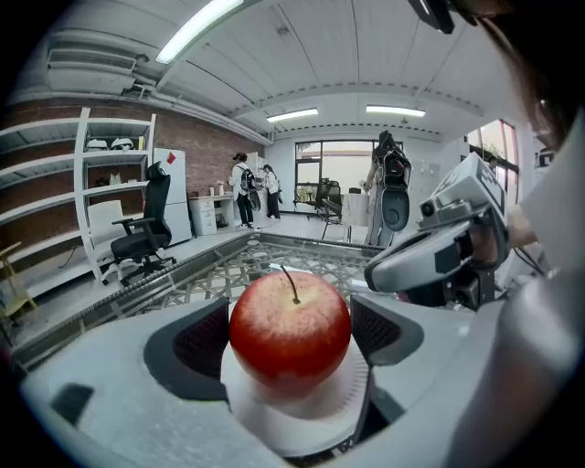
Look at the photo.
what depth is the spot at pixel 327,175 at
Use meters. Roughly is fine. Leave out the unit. 4.32
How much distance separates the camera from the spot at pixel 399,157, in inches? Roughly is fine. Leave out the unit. 42
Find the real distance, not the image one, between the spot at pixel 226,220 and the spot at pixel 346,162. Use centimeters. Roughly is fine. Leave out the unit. 395
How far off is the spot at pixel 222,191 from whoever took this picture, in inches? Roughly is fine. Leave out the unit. 119
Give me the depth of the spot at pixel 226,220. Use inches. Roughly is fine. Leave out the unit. 122
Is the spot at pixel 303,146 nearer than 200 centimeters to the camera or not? No
